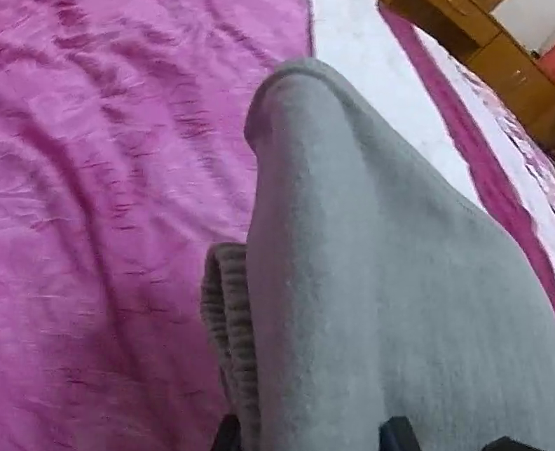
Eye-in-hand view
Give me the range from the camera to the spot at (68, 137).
roughly 22 cm

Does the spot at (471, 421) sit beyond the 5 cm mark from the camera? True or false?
true

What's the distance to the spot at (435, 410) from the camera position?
roughly 11 cm

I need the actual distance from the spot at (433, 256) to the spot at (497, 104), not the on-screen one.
roughly 156 cm

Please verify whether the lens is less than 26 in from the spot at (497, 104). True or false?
false

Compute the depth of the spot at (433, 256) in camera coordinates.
roughly 14 cm

